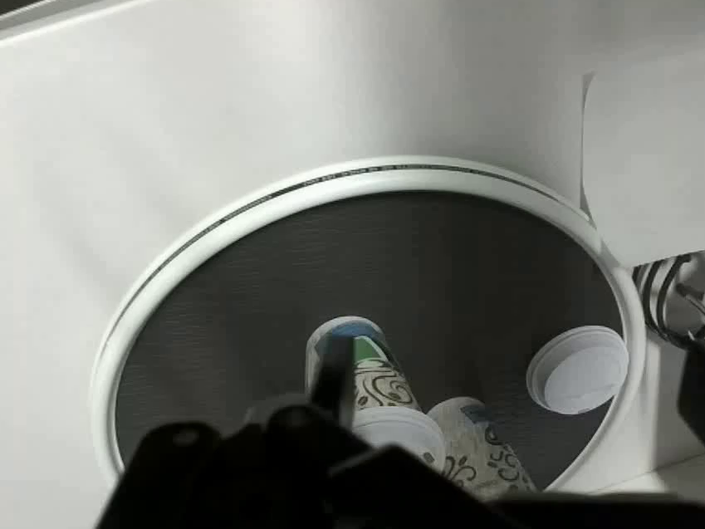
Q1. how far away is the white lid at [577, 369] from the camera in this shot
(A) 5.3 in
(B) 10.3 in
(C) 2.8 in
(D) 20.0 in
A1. (D) 20.0 in

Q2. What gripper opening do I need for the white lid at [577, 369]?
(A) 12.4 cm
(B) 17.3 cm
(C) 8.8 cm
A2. (C) 8.8 cm

